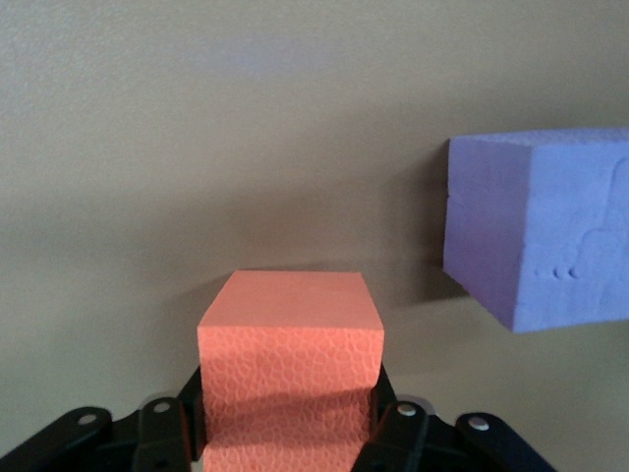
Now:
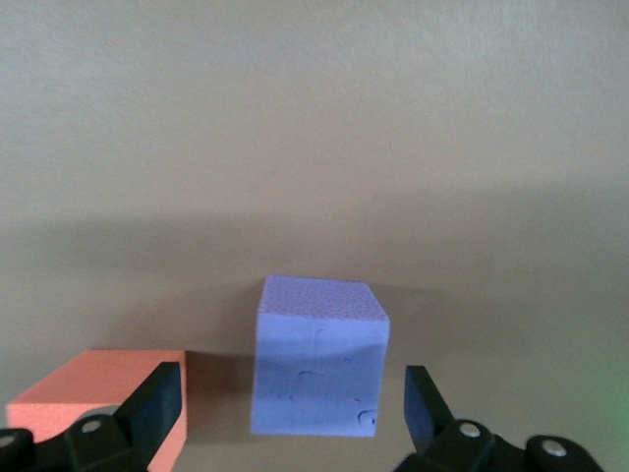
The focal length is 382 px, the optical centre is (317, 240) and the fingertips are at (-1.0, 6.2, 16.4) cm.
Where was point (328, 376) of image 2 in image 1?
[626, 231]
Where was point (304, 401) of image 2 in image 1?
[589, 275]
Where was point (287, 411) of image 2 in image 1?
[564, 294]
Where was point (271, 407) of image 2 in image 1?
[543, 292]
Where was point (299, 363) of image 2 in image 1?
[586, 217]
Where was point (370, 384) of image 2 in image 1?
out of view
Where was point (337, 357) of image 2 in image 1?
out of view
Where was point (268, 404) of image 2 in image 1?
[539, 288]
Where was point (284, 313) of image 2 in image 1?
[566, 142]
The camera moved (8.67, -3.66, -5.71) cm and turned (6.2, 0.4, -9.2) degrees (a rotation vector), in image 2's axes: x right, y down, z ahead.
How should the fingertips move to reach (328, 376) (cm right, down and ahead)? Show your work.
In image 1: (626, 231)
Lens distortion: small
Corrected for the turn = (626, 231) rotated by (-6.2, -0.4, 9.2) degrees = (619, 322)
Disparity in x = 619 − 328 = 291 px
Pixels from centre = 619 − 317 = 302 px
Depth = (focal length × move right − pixels from centre × move ahead) / disparity = (382 × 8.67 − 302 × (-5.71)) / 291 = (3311.94 − (-1724.42)) / 291 = 5036.36 / 291 = 17.3 cm
Right of the camera = (x − centre x) × depth / focal length = (328 − 317) × 17.3 / 382 = 0.5 cm
Down from the camera = (y − centre y) × depth / focal length = (376 − 240) × 17.3 / 382 = 6.2 cm
From the fingertips = (right, down, depth) − fingertips = (0.5, 6.2, 17.3) − (-1.0, 6.2, 16.4) = (1.5, 0.0, 0.9) cm
Between the fingers? maybe
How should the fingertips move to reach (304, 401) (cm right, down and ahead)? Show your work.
In image 1: (589, 275)
Lens distortion: small
Corrected for the turn = (589, 275) rotated by (-6.2, -0.4, 9.2) degrees = (578, 361)
Disparity in x = 578 − 304 = 274 px
Pixels from centre = 578 − 317 = 261 px
Depth = (focal length × move right − pixels from centre × move ahead) / disparity = (382 × 8.67 − 261 × (-5.71)) / 274 = (3311.94 − (-1490.31)) / 274 = 4802.25 / 274 = 17.5 cm
Right of the camera = (x − centre x) × depth / focal length = (304 − 317) × 17.5 / 382 = -0.6 cm
Down from the camera = (y − centre y) × depth / focal length = (401 − 240) × 17.5 / 382 = 7.4 cm
From the fingertips = (right, down, depth) − fingertips = (-0.6, 7.4, 17.5) − (-1.0, 6.2, 16.4) = (0.4, 1.2, 1.1) cm
Between the fingers? maybe
